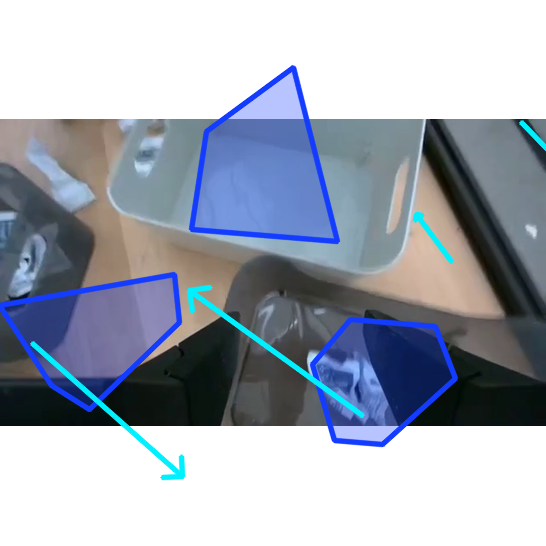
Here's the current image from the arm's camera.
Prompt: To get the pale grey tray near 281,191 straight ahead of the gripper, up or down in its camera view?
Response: up

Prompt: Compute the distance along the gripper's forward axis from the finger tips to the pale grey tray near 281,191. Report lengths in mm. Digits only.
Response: 178

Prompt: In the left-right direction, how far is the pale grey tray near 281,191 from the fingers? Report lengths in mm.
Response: left 3

